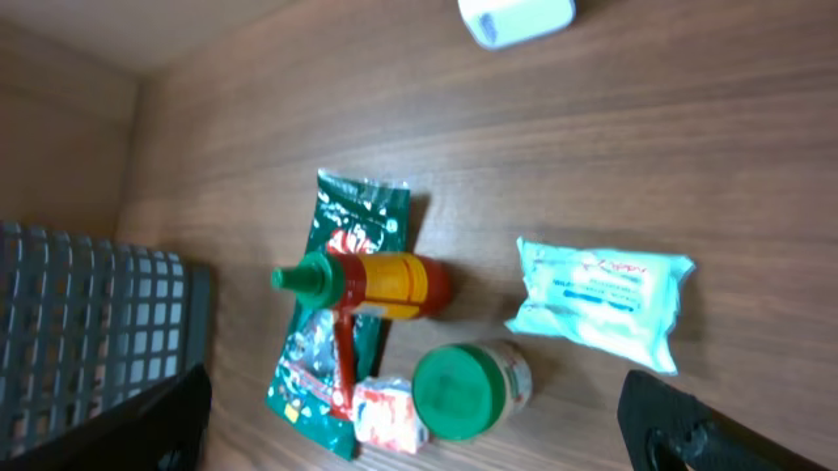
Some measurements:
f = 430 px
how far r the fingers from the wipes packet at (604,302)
about 249 millimeters

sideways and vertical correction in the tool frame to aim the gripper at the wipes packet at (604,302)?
right 134 millimeters and down 99 millimeters

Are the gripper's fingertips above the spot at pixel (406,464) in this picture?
yes

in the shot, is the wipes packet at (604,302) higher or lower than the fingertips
higher

